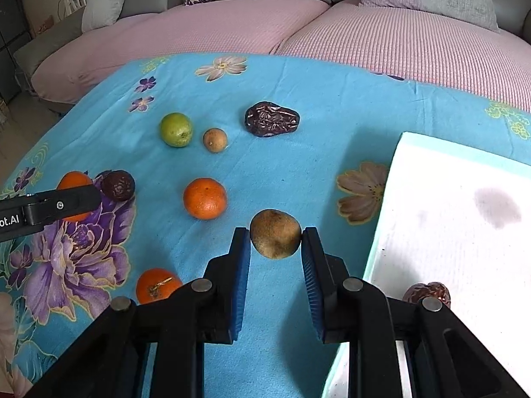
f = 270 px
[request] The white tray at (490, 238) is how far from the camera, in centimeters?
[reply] 15.8
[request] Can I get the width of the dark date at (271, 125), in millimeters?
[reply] 35
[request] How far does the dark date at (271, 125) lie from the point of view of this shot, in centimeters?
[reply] 26.4
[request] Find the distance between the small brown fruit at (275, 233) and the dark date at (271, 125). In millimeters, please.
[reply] 161
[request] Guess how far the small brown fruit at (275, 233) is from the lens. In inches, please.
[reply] 4.7
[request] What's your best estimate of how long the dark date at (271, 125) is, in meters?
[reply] 0.057
